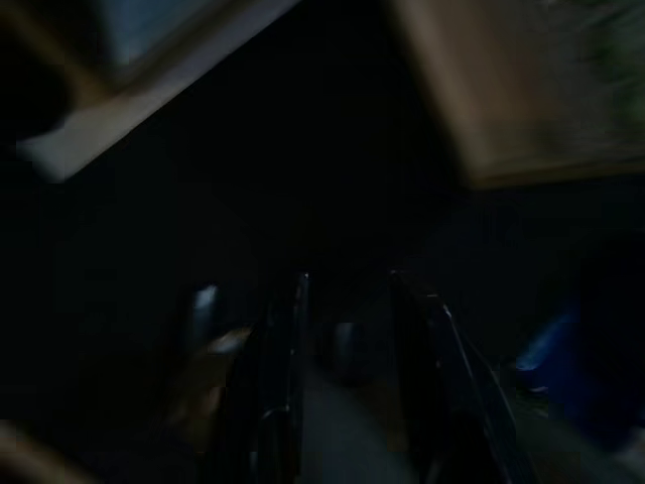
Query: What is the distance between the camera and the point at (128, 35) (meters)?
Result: 0.536 m.
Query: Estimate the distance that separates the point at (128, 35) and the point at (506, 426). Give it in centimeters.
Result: 62.8 cm.
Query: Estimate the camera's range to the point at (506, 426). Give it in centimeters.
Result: 6.5 cm.
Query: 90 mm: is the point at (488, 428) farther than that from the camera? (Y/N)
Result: N.
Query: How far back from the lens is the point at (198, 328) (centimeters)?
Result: 68.4 cm.
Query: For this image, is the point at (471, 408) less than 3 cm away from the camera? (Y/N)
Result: N.
